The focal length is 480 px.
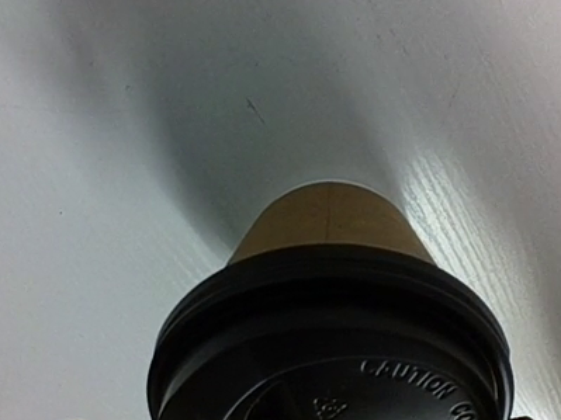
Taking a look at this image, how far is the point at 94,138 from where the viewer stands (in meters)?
0.18

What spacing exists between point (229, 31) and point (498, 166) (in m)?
0.11

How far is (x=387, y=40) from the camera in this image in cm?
15.5

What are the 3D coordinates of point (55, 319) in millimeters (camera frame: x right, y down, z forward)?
(-113, 55, 220)

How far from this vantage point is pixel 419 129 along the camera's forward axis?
0.17 metres

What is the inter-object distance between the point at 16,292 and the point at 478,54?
233 millimetres

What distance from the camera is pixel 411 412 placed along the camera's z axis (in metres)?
0.09

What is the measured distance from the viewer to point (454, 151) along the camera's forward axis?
0.551 ft

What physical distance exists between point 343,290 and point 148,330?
150 millimetres

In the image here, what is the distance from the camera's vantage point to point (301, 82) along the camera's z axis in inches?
6.47

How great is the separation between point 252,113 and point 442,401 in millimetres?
119

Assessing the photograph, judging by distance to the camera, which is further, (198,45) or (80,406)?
(80,406)

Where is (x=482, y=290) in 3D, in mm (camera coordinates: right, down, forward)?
(85, 34, 189)

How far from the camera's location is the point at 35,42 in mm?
167

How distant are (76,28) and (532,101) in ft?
0.56

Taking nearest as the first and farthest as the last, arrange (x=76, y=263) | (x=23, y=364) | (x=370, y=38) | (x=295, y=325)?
1. (x=295, y=325)
2. (x=370, y=38)
3. (x=76, y=263)
4. (x=23, y=364)

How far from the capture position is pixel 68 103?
17.6 cm

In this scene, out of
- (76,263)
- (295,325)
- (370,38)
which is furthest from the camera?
(76,263)

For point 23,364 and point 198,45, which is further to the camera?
point 23,364

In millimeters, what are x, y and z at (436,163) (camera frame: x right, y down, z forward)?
(57, -17, 171)

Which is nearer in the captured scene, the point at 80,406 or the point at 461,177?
the point at 461,177

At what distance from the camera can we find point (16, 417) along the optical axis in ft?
0.86

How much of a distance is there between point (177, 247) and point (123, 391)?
98 mm
